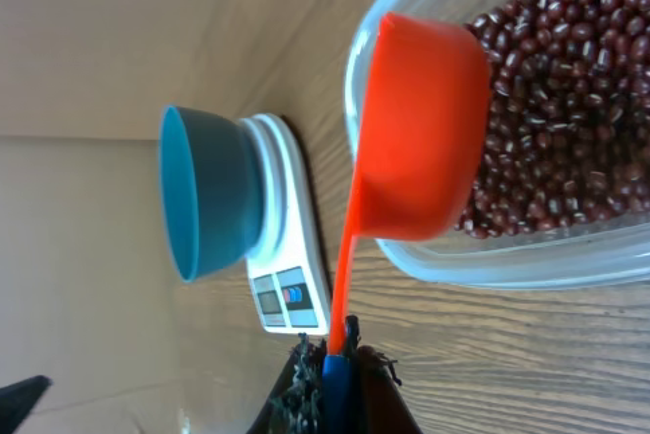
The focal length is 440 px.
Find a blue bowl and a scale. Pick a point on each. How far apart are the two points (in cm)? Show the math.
Blue bowl: pixel (207, 155), depth ≈ 35.2 cm
Scale: pixel (288, 281), depth ≈ 40.8 cm
Gap in the image plane ≈ 12.5 cm
Depth gap = 40.8 − 35.2 = 5.6 cm
Distance = √(gap in the image plane² + depth gap²) = √(12.5² + 5.6²) = 13.7 cm
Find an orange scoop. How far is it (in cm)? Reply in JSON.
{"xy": [427, 86], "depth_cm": 10.4}
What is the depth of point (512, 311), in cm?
22.0
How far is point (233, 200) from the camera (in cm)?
36.4
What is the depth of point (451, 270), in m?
0.152
